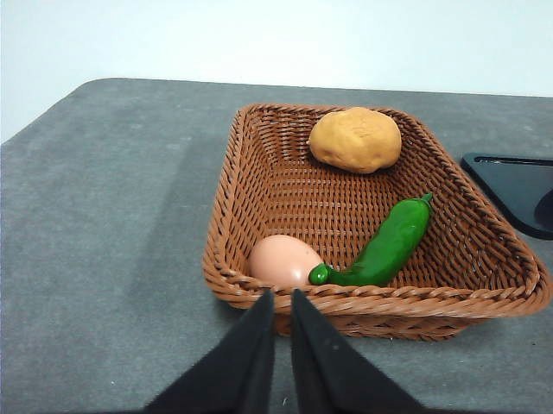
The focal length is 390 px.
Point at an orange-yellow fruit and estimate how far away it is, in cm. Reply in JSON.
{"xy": [354, 139], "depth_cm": 37.5}
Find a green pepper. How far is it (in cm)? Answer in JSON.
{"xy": [386, 244], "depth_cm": 27.9}
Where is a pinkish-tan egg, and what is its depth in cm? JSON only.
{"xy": [285, 261], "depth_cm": 24.0}
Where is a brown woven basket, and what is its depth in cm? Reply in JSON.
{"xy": [260, 172], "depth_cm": 38.4}
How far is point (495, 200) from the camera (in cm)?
40.6
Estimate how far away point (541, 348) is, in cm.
25.6
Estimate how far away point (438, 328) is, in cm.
23.5
